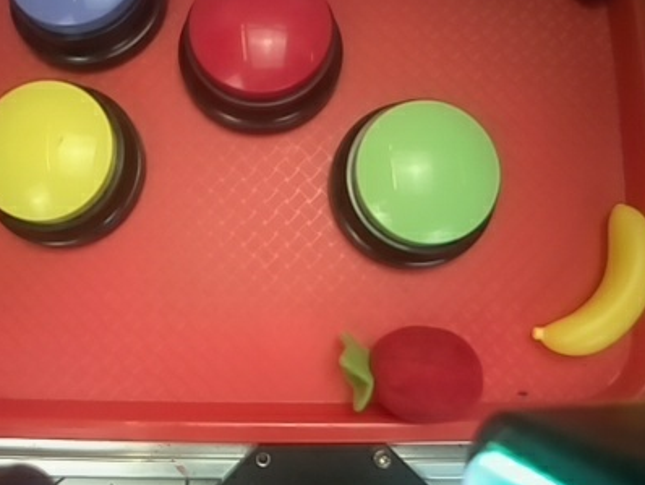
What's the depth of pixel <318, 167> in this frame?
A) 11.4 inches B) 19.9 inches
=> A
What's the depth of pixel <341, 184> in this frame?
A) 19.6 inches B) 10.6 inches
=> B
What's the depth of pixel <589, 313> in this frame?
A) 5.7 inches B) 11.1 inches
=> B
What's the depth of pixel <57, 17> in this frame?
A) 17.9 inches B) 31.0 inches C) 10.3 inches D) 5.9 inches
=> C
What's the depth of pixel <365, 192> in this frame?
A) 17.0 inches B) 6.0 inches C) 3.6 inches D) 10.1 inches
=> D
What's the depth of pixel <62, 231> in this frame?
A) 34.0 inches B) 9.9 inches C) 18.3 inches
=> B
